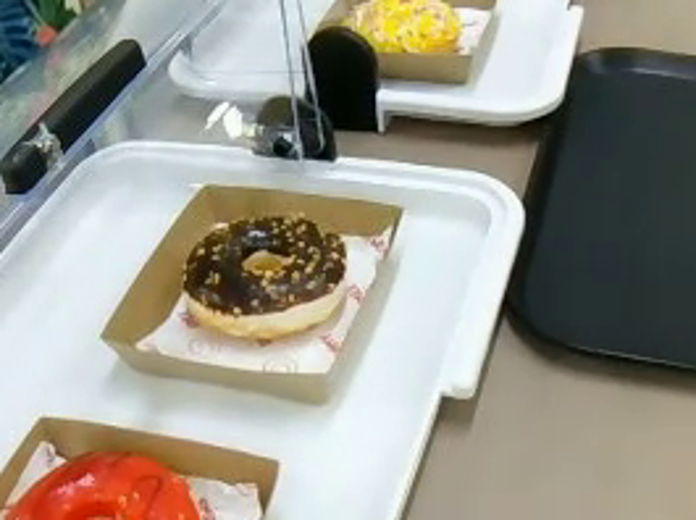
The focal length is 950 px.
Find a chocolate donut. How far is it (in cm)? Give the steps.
Position in the image: (263, 274)
Opposite edges: (185, 277), (345, 277)
Apparent size = 345 - 185 = 160 px
Physical size ≈ 9.0 cm
Depth = focal length · physical size / apparent size = 950 · 9.0 / 160 = 53.4 cm
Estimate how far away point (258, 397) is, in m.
0.497
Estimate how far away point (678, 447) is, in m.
0.445
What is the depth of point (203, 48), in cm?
73.1
